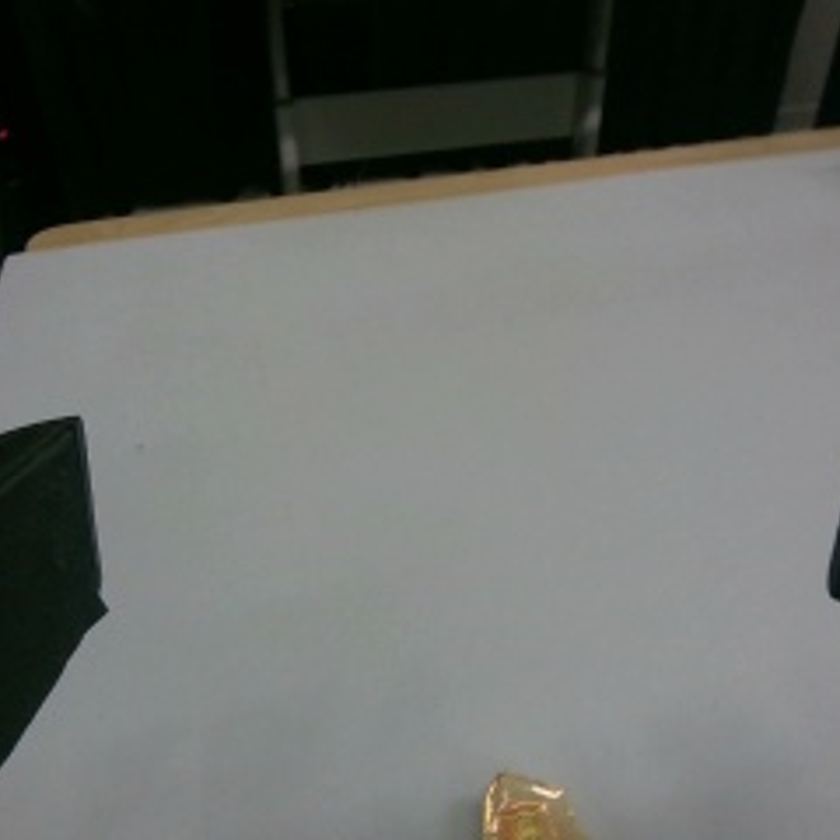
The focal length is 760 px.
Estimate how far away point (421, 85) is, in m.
1.71
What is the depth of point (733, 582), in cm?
21.9
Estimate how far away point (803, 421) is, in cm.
28.0
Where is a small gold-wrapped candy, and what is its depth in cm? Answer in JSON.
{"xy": [530, 810], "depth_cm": 15.5}
